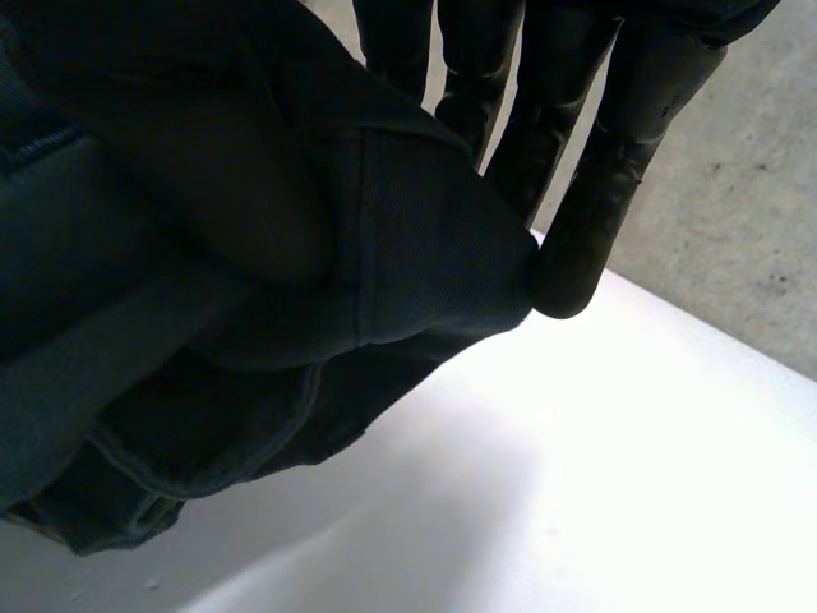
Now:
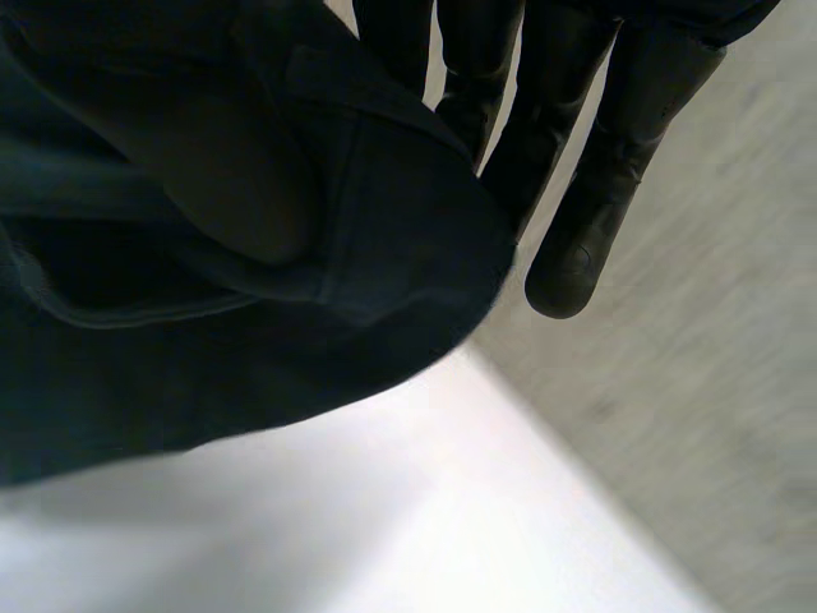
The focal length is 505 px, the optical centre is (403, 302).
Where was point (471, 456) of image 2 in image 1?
[656, 361]
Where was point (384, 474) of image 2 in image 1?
[584, 390]
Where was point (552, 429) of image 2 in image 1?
[721, 324]
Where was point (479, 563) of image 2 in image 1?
[721, 461]
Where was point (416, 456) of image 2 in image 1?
[605, 369]
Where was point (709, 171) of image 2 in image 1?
out of view
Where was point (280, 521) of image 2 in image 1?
[506, 451]
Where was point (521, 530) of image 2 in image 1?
[743, 424]
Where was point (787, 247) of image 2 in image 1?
out of view
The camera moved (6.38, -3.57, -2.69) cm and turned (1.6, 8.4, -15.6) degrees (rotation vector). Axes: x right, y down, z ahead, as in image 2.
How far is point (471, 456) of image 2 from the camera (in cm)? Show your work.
In image 1: (656, 361)
Lens distortion: small
Without the rotation = (656, 361) rotated by (-1.6, -8.4, 15.6) degrees = (546, 424)
Disparity in x = 546 - 471 = 75 px
Pixels from centre = 546 - 403 = 143 px
Depth = (focal length · move right - pixels from centre · move ahead) / disparity = (505 · 6.38 - 143 · (-2.69)) / 75 = (3221.9 - (-384.67)) / 75 = 3606.57 / 75 = 48.1 cm
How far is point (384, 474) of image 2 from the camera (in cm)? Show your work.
In image 1: (584, 390)
Lens distortion: small
Without the rotation = (584, 390) rotated by (-1.6, -8.4, 15.6) degrees = (475, 435)
Disparity in x = 475 - 384 = 91 px
Pixels from centre = 475 - 403 = 72 px
Depth = (focal length · move right - pixels from centre · move ahead) / disparity = (505 · 6.38 - 72 · (-2.69)) / 91 = (3221.9 - (-193.68)) / 91 = 3415.58 / 91 = 37.5 cm
